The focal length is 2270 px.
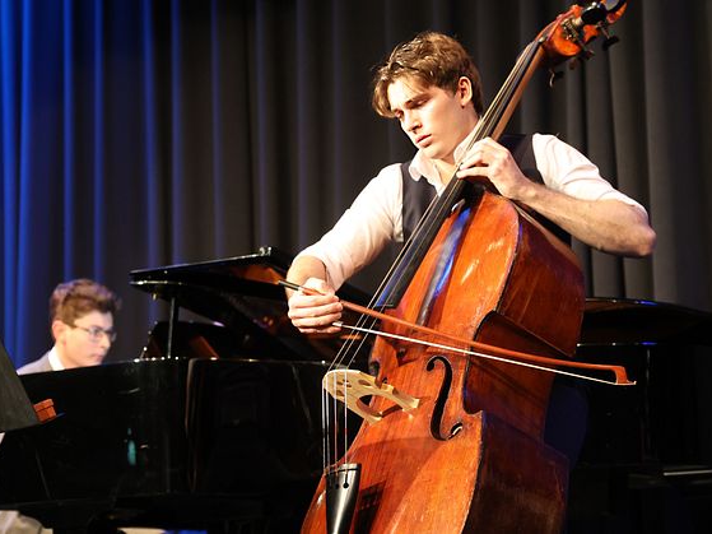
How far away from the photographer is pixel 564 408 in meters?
4.17

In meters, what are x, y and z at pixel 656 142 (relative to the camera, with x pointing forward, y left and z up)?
(7.73, -1.02, 0.43)

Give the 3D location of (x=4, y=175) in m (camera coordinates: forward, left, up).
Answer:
(10.70, 1.66, 0.43)

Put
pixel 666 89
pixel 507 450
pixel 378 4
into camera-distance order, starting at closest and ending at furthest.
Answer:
1. pixel 507 450
2. pixel 666 89
3. pixel 378 4

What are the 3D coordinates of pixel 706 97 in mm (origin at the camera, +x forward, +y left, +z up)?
(7862, -1214, 587)

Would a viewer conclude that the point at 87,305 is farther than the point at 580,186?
Yes

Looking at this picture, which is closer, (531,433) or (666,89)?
(531,433)

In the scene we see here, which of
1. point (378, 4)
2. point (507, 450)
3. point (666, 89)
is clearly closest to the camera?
point (507, 450)

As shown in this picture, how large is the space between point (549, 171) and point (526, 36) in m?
3.83

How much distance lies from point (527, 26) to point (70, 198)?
287cm

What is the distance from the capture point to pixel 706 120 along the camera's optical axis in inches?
309

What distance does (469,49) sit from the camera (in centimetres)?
884

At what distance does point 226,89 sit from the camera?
997cm

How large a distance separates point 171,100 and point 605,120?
2.90m

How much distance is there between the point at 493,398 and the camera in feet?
11.9

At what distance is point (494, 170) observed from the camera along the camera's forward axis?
163 inches

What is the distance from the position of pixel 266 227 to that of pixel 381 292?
535 cm

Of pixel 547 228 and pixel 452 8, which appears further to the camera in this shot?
pixel 452 8

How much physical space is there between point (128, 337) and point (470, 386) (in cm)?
672

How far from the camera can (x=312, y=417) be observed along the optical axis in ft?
19.8

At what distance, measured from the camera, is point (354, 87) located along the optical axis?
940 cm

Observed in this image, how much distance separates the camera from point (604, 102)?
811 centimetres

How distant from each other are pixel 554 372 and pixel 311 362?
226 cm
